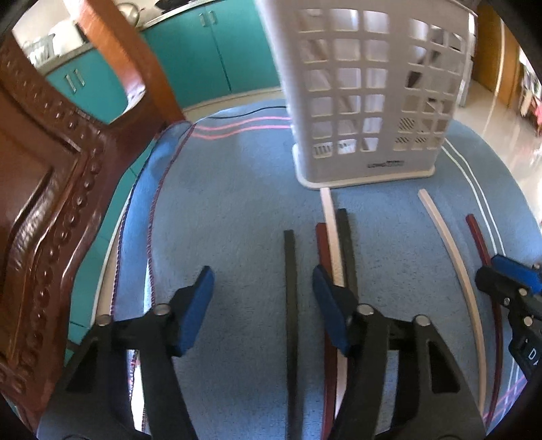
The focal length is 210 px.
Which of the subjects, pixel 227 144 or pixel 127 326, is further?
pixel 227 144

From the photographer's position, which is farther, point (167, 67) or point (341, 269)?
point (167, 67)

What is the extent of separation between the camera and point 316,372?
9.0 cm

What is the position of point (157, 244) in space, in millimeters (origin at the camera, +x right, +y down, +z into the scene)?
(-82, 21, 148)

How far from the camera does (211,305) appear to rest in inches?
4.86

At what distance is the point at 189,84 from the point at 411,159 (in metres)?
1.520

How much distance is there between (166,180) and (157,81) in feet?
0.364

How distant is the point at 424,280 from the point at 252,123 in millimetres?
225

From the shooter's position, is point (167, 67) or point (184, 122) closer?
point (184, 122)

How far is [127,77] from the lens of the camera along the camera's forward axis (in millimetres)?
140

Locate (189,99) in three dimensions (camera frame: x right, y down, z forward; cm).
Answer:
(-52.9, -87.4, 128.9)

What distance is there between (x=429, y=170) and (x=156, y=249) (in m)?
0.241

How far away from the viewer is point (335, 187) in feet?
0.516

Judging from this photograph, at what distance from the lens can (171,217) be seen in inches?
6.30

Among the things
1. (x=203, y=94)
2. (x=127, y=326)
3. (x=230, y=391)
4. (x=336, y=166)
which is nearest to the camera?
(x=127, y=326)

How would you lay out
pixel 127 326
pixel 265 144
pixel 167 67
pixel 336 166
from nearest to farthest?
pixel 127 326, pixel 336 166, pixel 265 144, pixel 167 67

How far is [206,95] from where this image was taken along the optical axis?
4.188 feet

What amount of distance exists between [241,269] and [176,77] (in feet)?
5.003

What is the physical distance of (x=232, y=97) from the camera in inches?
51.53

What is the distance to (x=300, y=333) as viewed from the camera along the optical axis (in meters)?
0.105

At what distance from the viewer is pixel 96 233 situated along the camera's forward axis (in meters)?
0.109

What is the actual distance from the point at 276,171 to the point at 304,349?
0.141 m

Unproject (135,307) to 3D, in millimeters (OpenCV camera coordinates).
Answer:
(-95, 68, 126)
